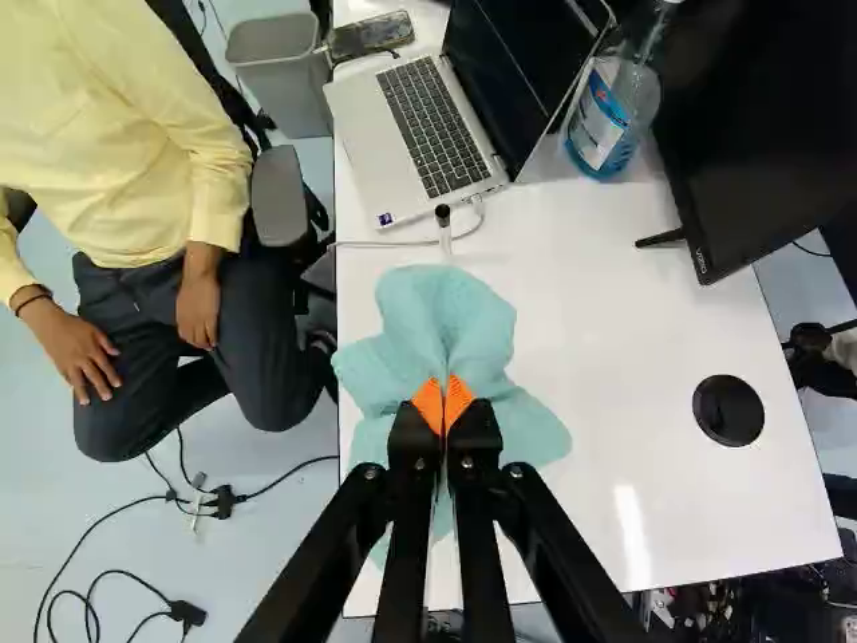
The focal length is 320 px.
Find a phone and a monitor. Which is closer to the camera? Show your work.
Phone: at (372, 34), depth ≈ 58.3 cm
Monitor: at (765, 119), depth ≈ 29.7 cm
Comparison: 29.7 < 58.3
Closer to the camera: monitor
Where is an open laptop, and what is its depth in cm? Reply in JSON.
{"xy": [437, 133], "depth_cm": 51.9}
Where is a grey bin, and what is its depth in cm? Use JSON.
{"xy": [281, 81], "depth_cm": 122.1}
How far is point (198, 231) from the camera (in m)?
0.589
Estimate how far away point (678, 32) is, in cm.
38.3
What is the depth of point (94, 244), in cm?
57.4
